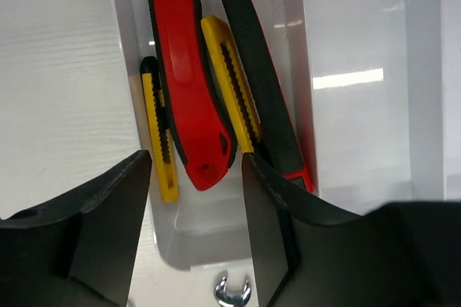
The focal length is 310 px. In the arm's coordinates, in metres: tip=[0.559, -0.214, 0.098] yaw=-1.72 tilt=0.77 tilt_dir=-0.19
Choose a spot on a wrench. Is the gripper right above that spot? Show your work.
Wrench: at (232, 293)
Going straight down, the gripper lands at: (194, 142)
Error right in the image ≈ 0.029 m
Error up in the image ≈ -0.124 m
Image right, in the arm's axes = (cos(yaw), sin(yaw)) = (cos(-1.72), sin(-1.72)) = (-0.149, -0.989)
Image up, in the arm's axes = (-sin(yaw), cos(yaw)) = (0.989, -0.149)
Move = error right × image right + error up × image up = 0.029 × (-0.149, -0.989) + (-0.124) × (0.989, -0.149) = (-0.127, -0.010) m
Goal = tip + move = (0.559, -0.214) + (-0.127, -0.010) = (0.432, -0.224) m
Length of the move = √((-0.127)² + (-0.010)²) = 0.127 m
Lined up (within 0.02 m)? 0.127 ≥ 0.02, so no
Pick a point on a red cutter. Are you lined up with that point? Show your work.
Red cutter: at (187, 86)
Going straight down, the gripper lands at: (194, 142)
Error right in the image ≈ -0.005 m
Error up in the image ≈ 0.035 m
Image right, in the arm's axes = (cos(yaw), sin(yaw)) = (cos(-1.72), sin(-1.72)) = (-0.149, -0.989)
Image up, in the arm's axes = (-sin(yaw), cos(yaw)) = (0.989, -0.149)
Move = error right × image right + error up × image up = -0.005 × (-0.149, -0.989) + 0.035 × (0.989, -0.149) = (0.035, 0.000) m
Goal = tip + move = (0.559, -0.214) + (0.035, 0.000) = (0.594, -0.214) m
Length of the move = √(0.035² + 0.000²) = 0.035 m
Lined up (within 0.02 m)? 0.035 ≥ 0.02, so no
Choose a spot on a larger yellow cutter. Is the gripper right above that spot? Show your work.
Larger yellow cutter: at (227, 79)
Going straight down, the gripper lands at: (194, 142)
Error right in the image ≈ 0.019 m
Error up in the image ≈ 0.039 m
Image right, in the arm's axes = (cos(yaw), sin(yaw)) = (cos(-1.72), sin(-1.72)) = (-0.149, -0.989)
Image up, in the arm's axes = (-sin(yaw), cos(yaw)) = (0.989, -0.149)
Move = error right × image right + error up × image up = 0.019 × (-0.149, -0.989) + 0.039 × (0.989, -0.149) = (0.036, -0.025) m
Goal = tip + move = (0.559, -0.214) + (0.036, -0.025) = (0.595, -0.239) m
Length of the move = √(0.036² + (-0.025)²) = 0.044 m
Lined up (within 0.02 m)? 0.044 ≥ 0.02, so no
